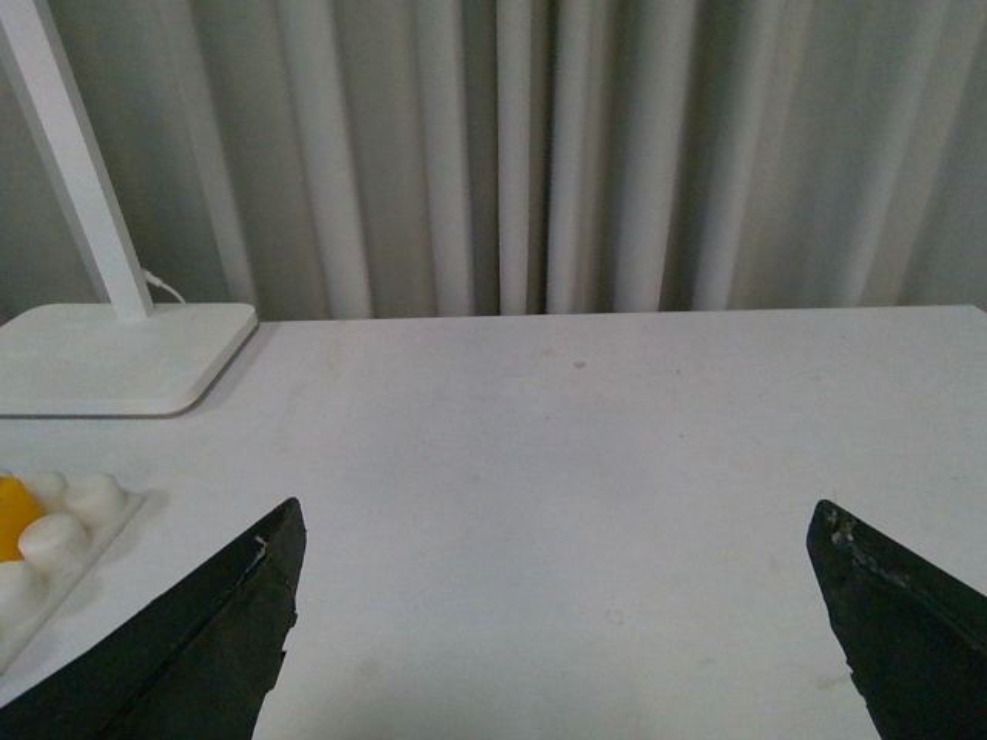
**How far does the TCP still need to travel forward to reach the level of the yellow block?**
15.2 centimetres

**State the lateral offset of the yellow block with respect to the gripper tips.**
Left by 24.4 centimetres

